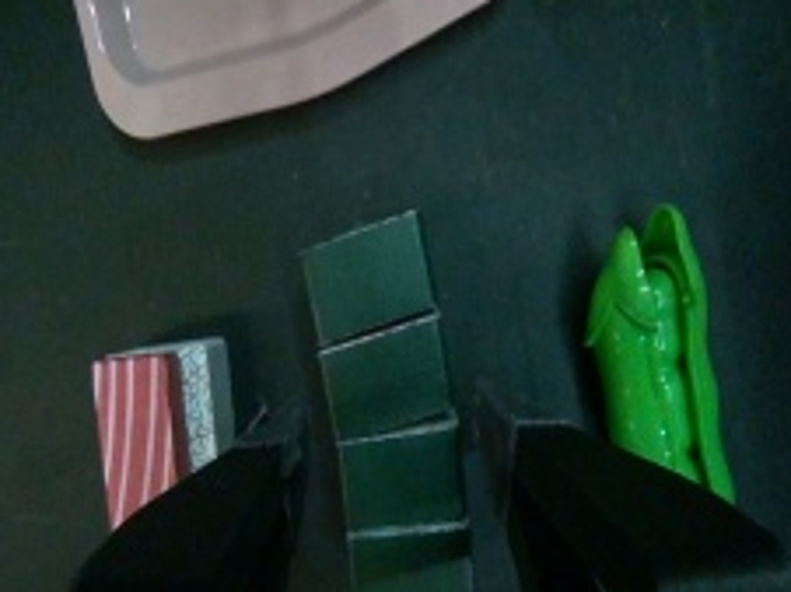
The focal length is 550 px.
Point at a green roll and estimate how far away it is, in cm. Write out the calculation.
Pixel: (383, 415)
Endpoints: (327, 397), (441, 364)
Apparent size = √((441 - 327)² + (397 - 364)²) = 119 px
Real size ≈ 3.4 cm
Distance = focal length · real size / apparent size = 550 · 3.4 / 119 = 15.7 cm
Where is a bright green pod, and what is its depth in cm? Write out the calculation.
Pixel: (656, 345)
Endpoints: (600, 367), (707, 352)
Apparent size = √((707 - 600)² + (367 - 352)²) = 108 px
Real size ≈ 3.0 cm
Distance = focal length · real size / apparent size = 550 · 3.0 / 108 = 15.3 cm
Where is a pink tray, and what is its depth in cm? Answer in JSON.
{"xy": [271, 15], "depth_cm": 18.3}
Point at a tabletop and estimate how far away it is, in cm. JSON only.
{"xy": [22, 296], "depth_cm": 19.9}
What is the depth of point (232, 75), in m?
0.179
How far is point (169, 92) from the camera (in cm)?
18.2
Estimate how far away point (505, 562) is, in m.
0.191
